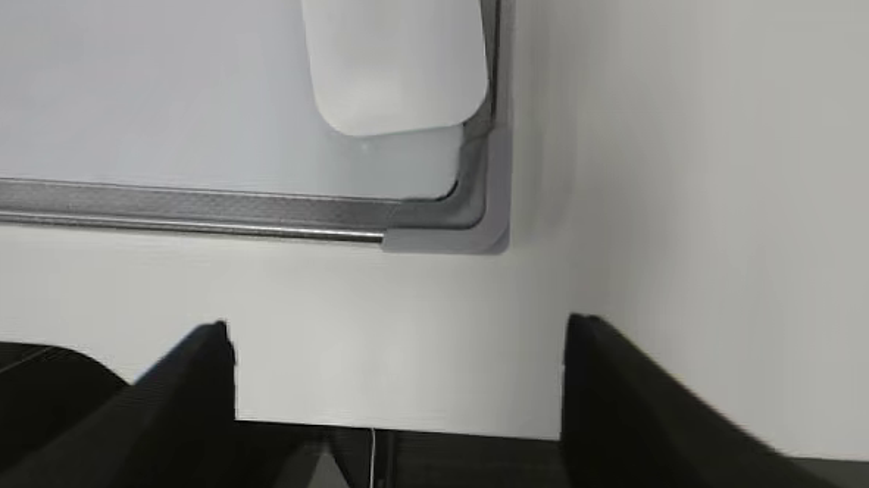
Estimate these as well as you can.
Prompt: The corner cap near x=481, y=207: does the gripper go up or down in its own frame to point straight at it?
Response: down

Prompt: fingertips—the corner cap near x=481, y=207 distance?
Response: approx. 15.6 cm

